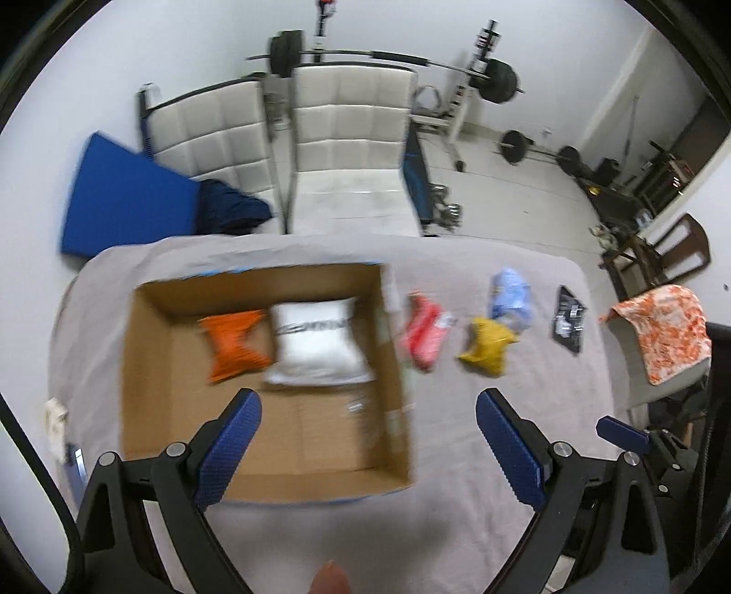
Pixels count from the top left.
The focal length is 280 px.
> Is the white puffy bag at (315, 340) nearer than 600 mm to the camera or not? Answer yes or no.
yes
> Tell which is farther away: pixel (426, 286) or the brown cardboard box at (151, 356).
pixel (426, 286)
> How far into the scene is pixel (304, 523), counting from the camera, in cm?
29.0 cm
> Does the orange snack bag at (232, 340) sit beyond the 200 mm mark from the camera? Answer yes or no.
yes
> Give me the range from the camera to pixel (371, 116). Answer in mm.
791 mm
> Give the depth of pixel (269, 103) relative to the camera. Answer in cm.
142.9 cm
